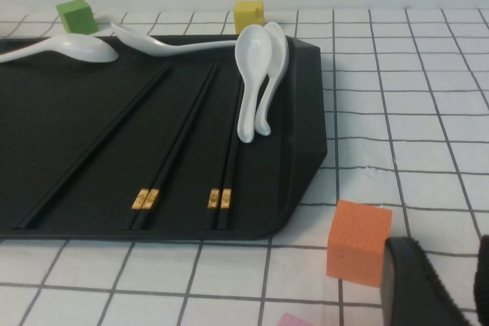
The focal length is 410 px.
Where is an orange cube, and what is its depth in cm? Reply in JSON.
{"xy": [361, 222], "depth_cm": 26.5}
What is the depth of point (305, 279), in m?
0.27
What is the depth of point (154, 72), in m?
0.50
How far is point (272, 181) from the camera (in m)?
0.34
